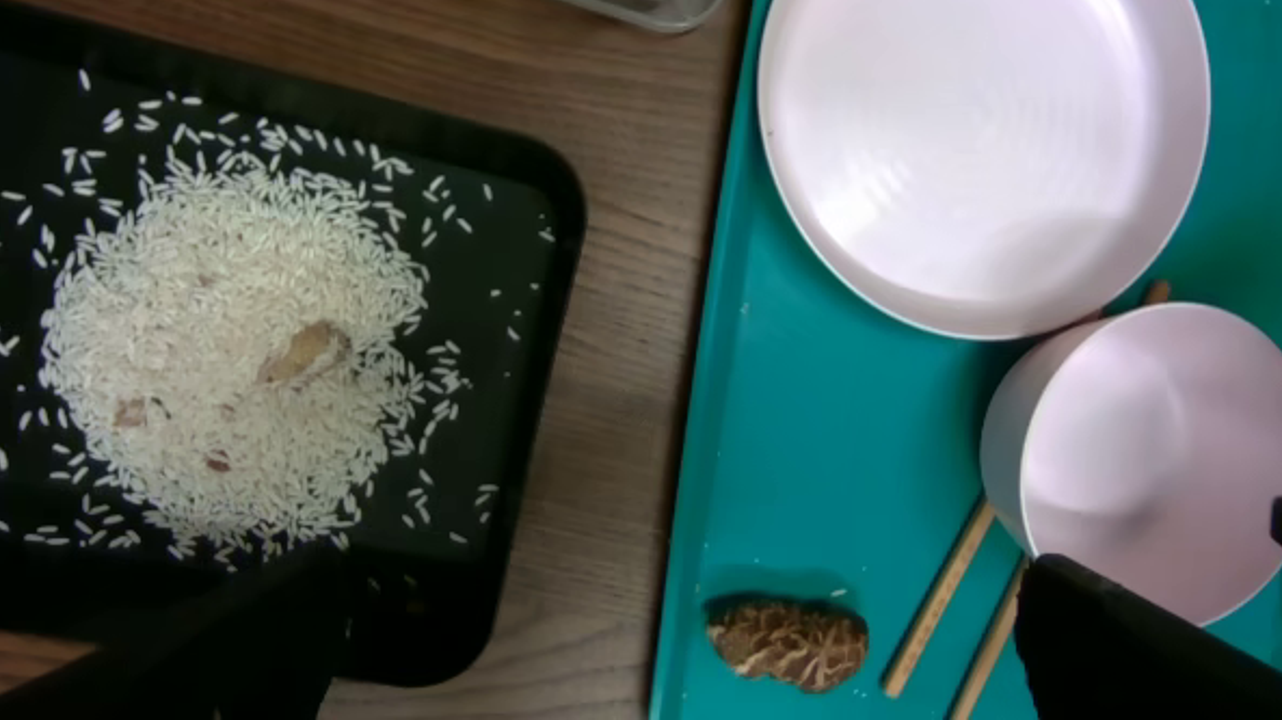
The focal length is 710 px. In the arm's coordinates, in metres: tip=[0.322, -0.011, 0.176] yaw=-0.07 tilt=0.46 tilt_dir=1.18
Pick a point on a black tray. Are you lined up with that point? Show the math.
Black tray: pixel (70, 589)
Where the gripper would land: (610, 407)
Error right in the picture: about -0.189 m
Error up in the picture: about -0.063 m
Picture right, in the arm's axes = (cos(yaw), sin(yaw)) = (cos(-0.07), sin(-0.07)) = (0.998, -0.070)
Picture up, in the arm's axes = (-sin(yaw), cos(yaw)) = (0.070, 0.998)
Move = error right * picture right + error up * picture up = -0.189 * (0.998, -0.070) + (-0.063) * (0.070, 0.998) = (-0.193, -0.050) m
New position = tip + move = (0.322, -0.011) + (-0.193, -0.050) = (0.129, -0.061) m
Distance to move = sqrt((-0.193)^2 + (-0.050)^2) = 0.199 m
Lined up (within 0.02 m)? 0.199 >= 0.02, so no
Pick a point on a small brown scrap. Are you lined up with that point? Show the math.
Small brown scrap: pixel (796, 643)
Where the gripper would land: (610, 407)
Error right in the picture: about 0.069 m
Error up in the picture: about -0.087 m
Picture right, in the arm's axes = (cos(yaw), sin(yaw)) = (cos(-0.07), sin(-0.07)) = (0.998, -0.070)
Picture up, in the arm's axes = (-sin(yaw), cos(yaw)) = (0.070, 0.998)
Move = error right * picture right + error up * picture up = 0.069 * (0.998, -0.070) + (-0.087) * (0.070, 0.998) = (0.063, -0.092) m
New position = tip + move = (0.322, -0.011) + (0.063, -0.092) = (0.385, -0.103) m
Distance to move = sqrt(0.063^2 + (-0.092)^2) = 0.112 m
Lined up (within 0.02 m)? 0.112 >= 0.02, so no
